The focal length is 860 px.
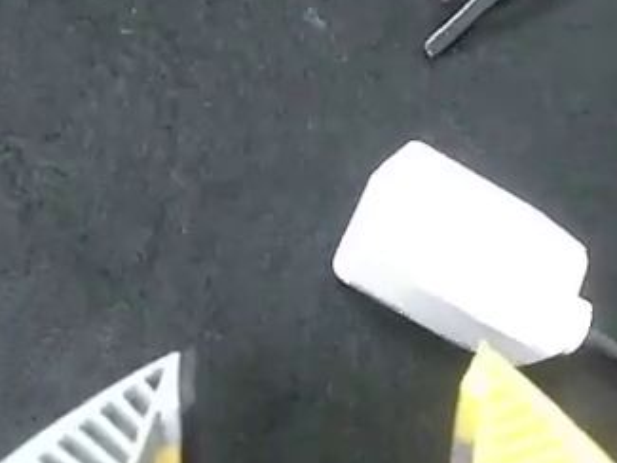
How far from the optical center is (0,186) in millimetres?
175

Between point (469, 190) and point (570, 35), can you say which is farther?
point (570, 35)

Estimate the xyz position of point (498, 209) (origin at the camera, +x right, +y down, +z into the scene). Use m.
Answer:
(0.040, -0.005, 0.187)

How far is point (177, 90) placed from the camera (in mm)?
197

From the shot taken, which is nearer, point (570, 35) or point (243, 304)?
point (243, 304)

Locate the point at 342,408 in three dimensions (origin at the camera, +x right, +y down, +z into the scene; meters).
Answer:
(0.007, 0.037, 0.183)

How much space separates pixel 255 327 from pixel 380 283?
0.028 m

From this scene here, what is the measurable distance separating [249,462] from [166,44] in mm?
97

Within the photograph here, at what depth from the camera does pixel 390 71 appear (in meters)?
0.218

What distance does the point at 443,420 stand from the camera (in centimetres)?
18.9

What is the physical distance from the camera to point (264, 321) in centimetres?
18.4

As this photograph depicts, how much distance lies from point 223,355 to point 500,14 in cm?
12.3

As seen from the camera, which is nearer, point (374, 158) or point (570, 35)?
point (374, 158)

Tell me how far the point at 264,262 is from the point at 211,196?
0.062 ft

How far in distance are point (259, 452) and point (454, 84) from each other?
106 millimetres

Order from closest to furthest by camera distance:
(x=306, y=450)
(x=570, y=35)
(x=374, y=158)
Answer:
(x=306, y=450) → (x=374, y=158) → (x=570, y=35)

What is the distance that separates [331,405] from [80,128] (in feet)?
0.264

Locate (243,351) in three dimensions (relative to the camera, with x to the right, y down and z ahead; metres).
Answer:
(-0.013, 0.025, 0.180)

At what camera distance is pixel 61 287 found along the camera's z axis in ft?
0.565

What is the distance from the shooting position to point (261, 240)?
0.623 ft

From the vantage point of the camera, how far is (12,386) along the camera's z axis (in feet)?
0.532

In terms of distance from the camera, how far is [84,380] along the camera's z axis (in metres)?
0.167

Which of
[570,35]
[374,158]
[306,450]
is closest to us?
[306,450]
